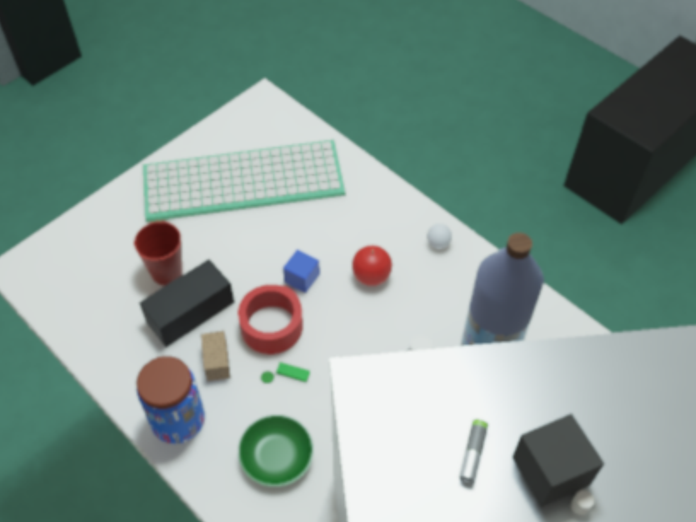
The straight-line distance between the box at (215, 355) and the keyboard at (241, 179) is 37 cm.
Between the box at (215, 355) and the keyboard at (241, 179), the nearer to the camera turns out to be the box.
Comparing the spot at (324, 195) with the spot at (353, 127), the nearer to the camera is the spot at (324, 195).
